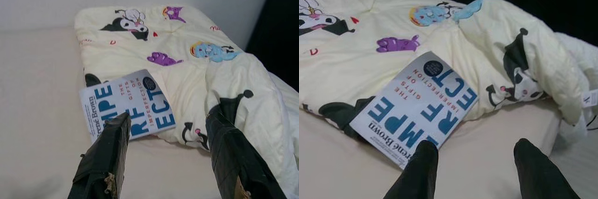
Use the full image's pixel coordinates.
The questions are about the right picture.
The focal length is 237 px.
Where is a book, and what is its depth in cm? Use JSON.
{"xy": [423, 107], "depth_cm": 41.6}
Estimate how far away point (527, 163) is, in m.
0.088
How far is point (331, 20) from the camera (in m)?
0.656
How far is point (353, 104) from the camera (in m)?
0.446
